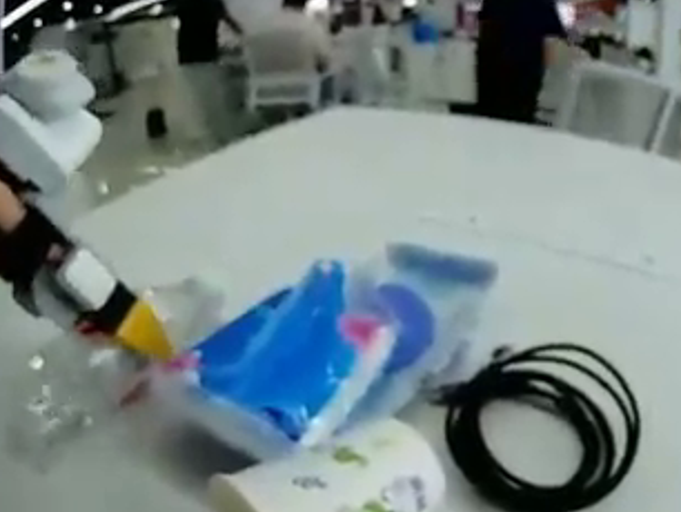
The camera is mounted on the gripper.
Check whether the distance from the camera to the spot at pixel x=223, y=314 exceeds 17 cm. Return a boolean. -> true
How far into the scene is the spot at pixel x=644, y=148, counting from the camera? No need to be exact. -> approx. 139 cm
what is distance of the spot at pixel x=390, y=326 to the camera
No need to be exact. -> approx. 30 cm
Tell me the distance from the viewpoint to the spot at pixel x=633, y=435. No need to be exact. -> approx. 19 cm
